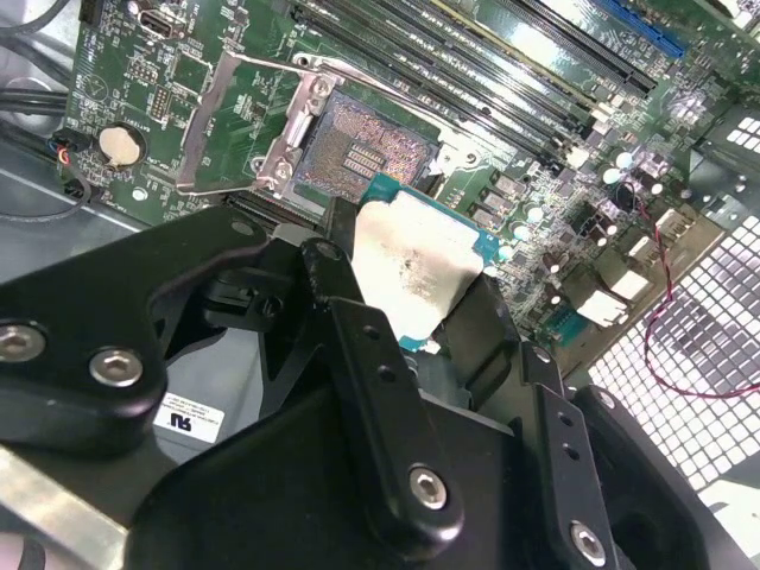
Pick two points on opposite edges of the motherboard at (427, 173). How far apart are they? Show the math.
Physical size: about 32.7 cm
Edges: (86, 173), (748, 173)
Size in the image = 748 - 86 = 662 px
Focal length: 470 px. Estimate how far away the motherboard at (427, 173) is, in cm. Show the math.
Depth = focal length * physical size / size in the image = 470 * 32.7 / 662 = 23.2 cm
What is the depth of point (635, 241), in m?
0.250
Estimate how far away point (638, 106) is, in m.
0.226
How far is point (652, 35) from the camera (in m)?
0.206
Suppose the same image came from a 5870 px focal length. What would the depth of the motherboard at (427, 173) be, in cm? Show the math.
Depth = focal length * physical size / size in the image = 5870 * 32.7 / 662 = 290.0 cm
